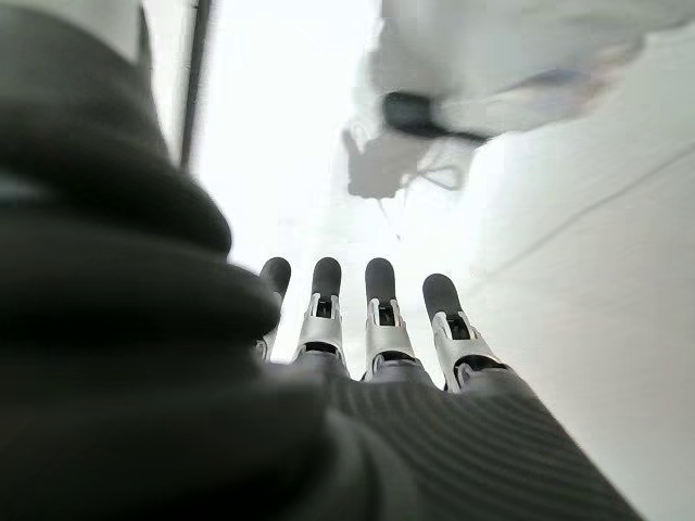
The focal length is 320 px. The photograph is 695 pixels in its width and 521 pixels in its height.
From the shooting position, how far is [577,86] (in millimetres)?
435

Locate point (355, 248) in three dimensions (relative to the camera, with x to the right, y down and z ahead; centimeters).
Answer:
(6.1, -2.7, 56.5)

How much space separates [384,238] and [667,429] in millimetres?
542

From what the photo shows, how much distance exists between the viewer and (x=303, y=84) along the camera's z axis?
0.54 m

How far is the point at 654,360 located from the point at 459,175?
409 millimetres

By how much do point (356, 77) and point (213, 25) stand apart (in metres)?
0.26

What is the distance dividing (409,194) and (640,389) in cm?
46.8

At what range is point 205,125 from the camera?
0.57 m

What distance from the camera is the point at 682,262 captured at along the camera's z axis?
1.491 feet

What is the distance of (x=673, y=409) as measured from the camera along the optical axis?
0.49 meters

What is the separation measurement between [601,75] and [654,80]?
7.5cm

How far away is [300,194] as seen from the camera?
56.8 centimetres

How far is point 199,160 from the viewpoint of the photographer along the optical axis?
57.8 cm

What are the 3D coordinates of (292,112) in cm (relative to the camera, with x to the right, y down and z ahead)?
(-4.8, -25.6, 54.7)

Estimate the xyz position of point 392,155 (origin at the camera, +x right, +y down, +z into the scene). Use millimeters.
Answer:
(117, -177, 529)

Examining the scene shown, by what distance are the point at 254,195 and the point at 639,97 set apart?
1.915 ft

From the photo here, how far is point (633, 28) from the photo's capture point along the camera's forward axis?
1.335 feet

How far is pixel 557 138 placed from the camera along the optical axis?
18.16 inches
